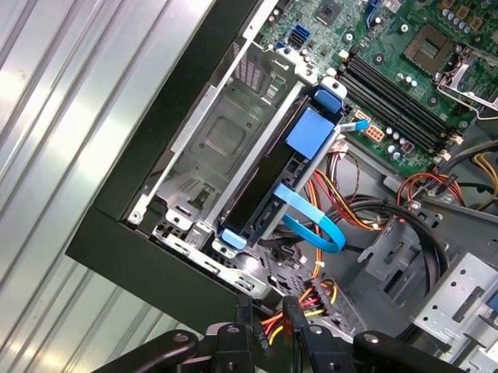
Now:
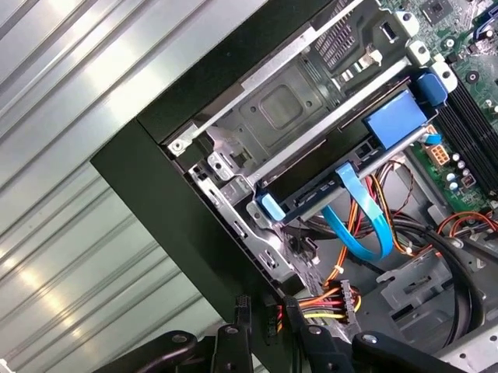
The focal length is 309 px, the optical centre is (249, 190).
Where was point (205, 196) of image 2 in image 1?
[173, 249]
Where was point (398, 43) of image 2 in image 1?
[290, 70]
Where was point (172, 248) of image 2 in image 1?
[160, 302]
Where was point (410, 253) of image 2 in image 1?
[378, 228]
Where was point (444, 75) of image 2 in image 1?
[334, 86]
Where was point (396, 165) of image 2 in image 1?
[341, 154]
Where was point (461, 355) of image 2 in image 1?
[433, 307]
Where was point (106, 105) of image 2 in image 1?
[69, 184]
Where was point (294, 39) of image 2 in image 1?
[201, 99]
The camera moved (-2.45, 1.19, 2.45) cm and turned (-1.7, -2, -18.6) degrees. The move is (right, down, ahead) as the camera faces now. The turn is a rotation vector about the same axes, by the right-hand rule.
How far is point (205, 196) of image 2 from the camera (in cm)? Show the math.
Match in image 1: (173, 249)
Lens distortion: small
Corrected for the turn = (173, 249) rotated by (1.7, 2, 18.6) degrees = (171, 214)
Parallax in x = 171 - 205 = -34 px
Pixels from centre = 171 - 249 = -78 px
Depth = (focal length * move right - pixels from centre * move ahead) / parallax = (309 * (-2.45) - (-78) * 2.45) / (-34) = (-757.05 - (-191.1)) / (-34) = -565.95 / (-34) = 16.6 cm
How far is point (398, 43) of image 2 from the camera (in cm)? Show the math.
Match in image 1: (290, 70)
Lens distortion: small
Corrected for the turn = (290, 70) rotated by (1.7, 2, 18.6) degrees = (340, 80)
Parallax in x = 340 - 398 = -58 px
Pixels from centre = 340 - 249 = 91 px
Depth = (focal length * move right - pixels from centre * move ahead) / parallax = (309 * (-2.45) - 91 * 2.45) / (-58) = (-757.05 - 222.95) / (-58) = -980 / (-58) = 16.9 cm
